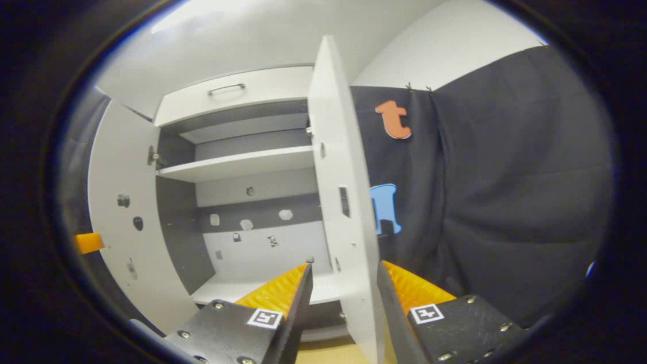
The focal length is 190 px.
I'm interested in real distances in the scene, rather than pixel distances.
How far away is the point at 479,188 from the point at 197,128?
4.134ft

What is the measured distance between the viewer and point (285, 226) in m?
0.672

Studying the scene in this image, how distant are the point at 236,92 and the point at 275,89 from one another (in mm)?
117

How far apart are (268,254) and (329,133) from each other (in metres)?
0.601

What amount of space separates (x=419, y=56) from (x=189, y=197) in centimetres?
200.8

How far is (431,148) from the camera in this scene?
0.960m

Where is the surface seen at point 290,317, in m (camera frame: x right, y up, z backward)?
(-0.019, -0.076, -0.068)

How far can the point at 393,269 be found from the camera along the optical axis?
0.117 meters

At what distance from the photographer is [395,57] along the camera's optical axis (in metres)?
1.520

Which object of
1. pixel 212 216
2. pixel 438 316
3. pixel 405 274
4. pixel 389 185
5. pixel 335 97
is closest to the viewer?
pixel 438 316

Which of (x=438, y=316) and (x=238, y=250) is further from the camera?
(x=238, y=250)

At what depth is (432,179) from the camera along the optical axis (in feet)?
3.115

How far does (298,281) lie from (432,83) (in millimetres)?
1585

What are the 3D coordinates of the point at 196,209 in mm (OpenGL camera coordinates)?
(-479, -109, -566)

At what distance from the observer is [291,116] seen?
22.69 inches

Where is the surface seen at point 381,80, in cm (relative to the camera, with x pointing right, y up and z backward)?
(67.0, 142.3, -187.1)

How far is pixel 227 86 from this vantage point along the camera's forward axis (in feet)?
1.382

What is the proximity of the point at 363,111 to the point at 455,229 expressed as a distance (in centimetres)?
96.6

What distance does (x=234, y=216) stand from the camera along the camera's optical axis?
0.634 meters

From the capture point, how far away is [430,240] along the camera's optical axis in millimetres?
968

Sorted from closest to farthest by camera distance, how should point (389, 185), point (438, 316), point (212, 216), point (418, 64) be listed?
point (438, 316) < point (212, 216) < point (389, 185) < point (418, 64)

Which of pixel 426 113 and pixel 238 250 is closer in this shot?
pixel 238 250

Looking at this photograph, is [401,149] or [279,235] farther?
[401,149]
